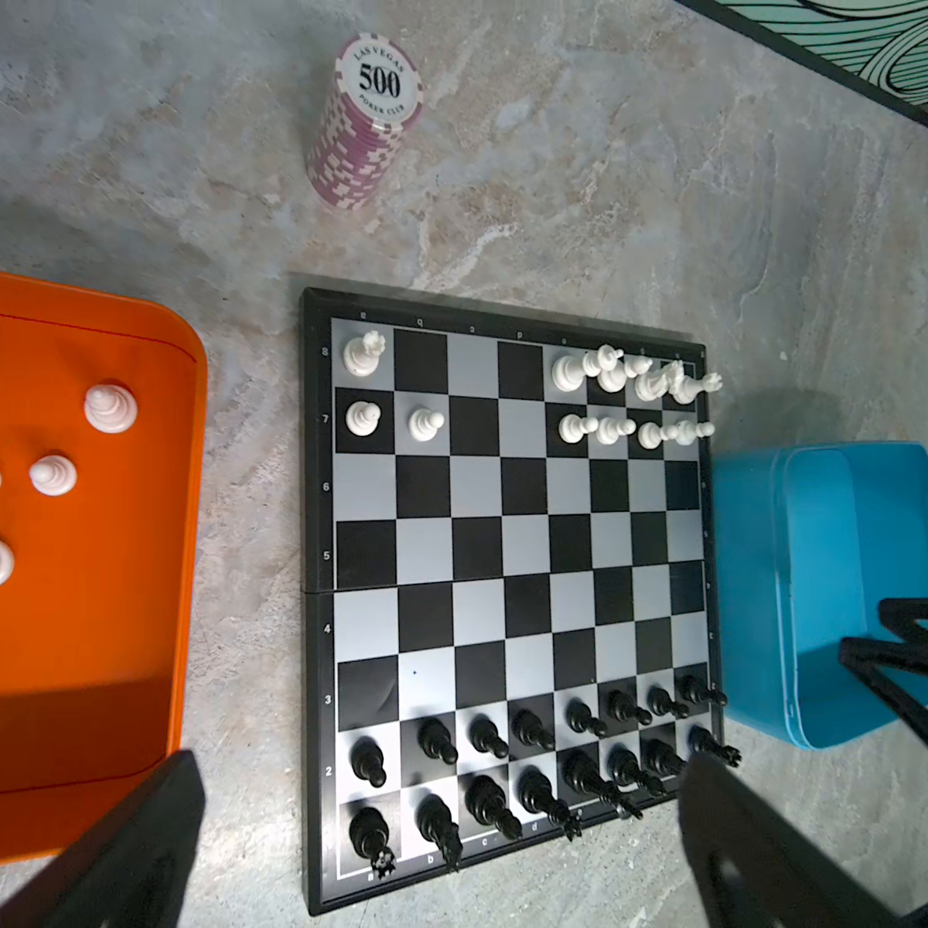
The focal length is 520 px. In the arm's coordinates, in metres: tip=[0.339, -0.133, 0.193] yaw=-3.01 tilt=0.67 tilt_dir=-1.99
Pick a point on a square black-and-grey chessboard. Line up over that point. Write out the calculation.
Square black-and-grey chessboard: pixel (509, 578)
Where the gripper would land: (291, 618)
Gap right in the image: about 0.117 m
Gap up in the image: about 0.016 m
Image right, in the arm's axes = (cos(yaw), sin(yaw)) = (cos(-3.01), sin(-3.01)) = (-0.991, -0.131)
Image up, in the arm's axes = (-sin(yaw), cos(yaw)) = (0.131, -0.991)
Move = gap right * image right + gap up * image up = 0.117 * (-0.991, -0.131) + 0.016 * (0.131, -0.991) = (-0.114, -0.031) m
New position = tip + move = (0.339, -0.133) + (-0.114, -0.031) = (0.225, -0.164) m
Length of the move = sqrt((-0.114)^2 + (-0.031)^2) = 0.118 m
Already lined up (within 0.02 m)? 0.118 >= 0.02, so no
